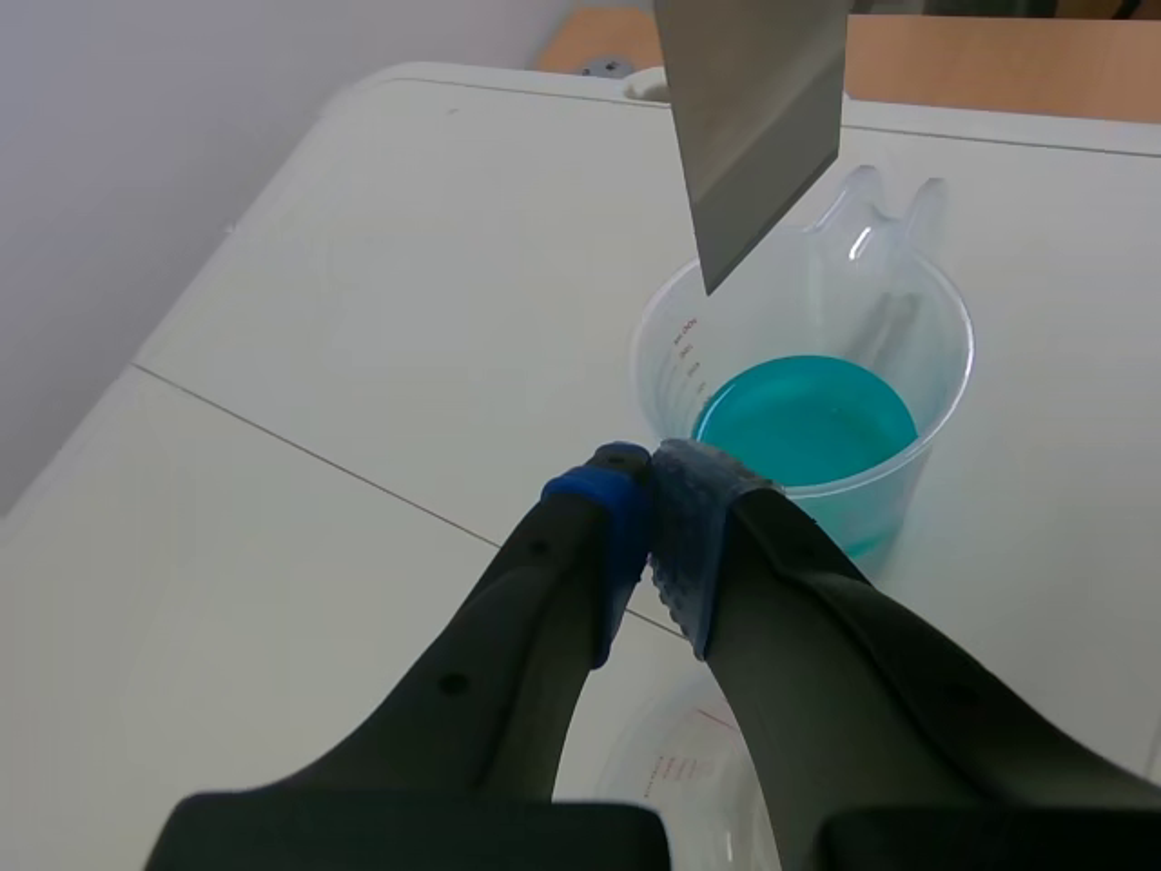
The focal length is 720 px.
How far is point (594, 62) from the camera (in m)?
0.80
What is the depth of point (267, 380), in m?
0.40
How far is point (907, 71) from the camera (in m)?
0.60
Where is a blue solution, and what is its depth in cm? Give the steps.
Pixel: (808, 421)
Edge pixels: (697, 420), (913, 420)
Apparent size = 913 − 697 = 216 px
Real size ≈ 7.4 cm
Depth = focal length × real size / apparent size = 720 × 7.4 / 216 = 24.7 cm
